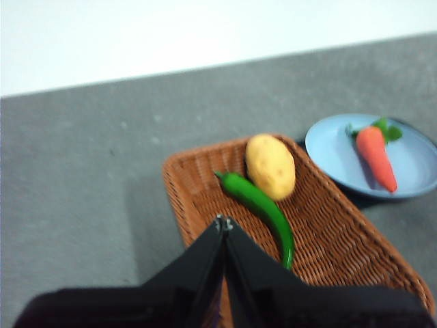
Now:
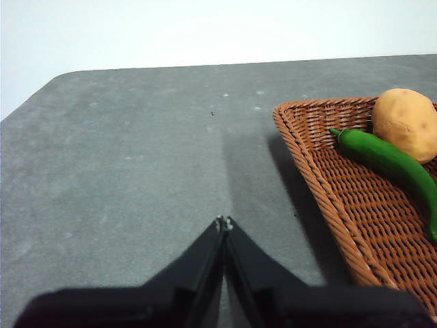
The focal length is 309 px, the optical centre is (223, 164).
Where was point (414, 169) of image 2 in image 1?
[273, 213]
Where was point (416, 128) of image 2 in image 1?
[273, 174]
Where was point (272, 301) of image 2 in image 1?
on the gripper
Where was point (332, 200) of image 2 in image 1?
hidden
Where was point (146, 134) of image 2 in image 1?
[45, 191]
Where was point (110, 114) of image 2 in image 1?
[3, 168]
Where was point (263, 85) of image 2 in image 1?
[160, 108]
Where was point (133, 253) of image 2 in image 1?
out of view
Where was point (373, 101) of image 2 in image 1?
[245, 143]
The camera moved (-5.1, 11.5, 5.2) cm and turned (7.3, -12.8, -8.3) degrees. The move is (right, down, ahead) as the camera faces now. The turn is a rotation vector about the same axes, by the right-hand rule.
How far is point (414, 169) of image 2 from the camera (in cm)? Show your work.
In image 1: (273, 213)
Lens distortion: small
Without the rotation = (273, 213) rotated by (-7.3, 12.8, 8.3) degrees = (339, 272)
Disparity in y = 272 - 169 = 103 px
Pixels from centre = 272 - 164 = 108 px
Depth = (focal length * move down - pixels from centre * move ahead) / disparity = (309 * 11.5 - 108 * 5.2) / 103 = (3553.5 - 561.6) / 103 = 2991.9 / 103 = 29.0 cm
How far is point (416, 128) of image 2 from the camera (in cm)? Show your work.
In image 1: (273, 174)
Lens distortion: small
Without the rotation = (273, 174) rotated by (-7.3, 12.8, 8.3) degrees = (344, 229)
Disparity in y = 229 - 128 = 101 px
Pixels from centre = 229 - 164 = 65 px
Depth = (focal length * move down - pixels from centre * move ahead) / disparity = (309 * 11.5 - 65 * 5.2) / 101 = (3553.5 - 338) / 101 = 3215.5 / 101 = 31.8 cm
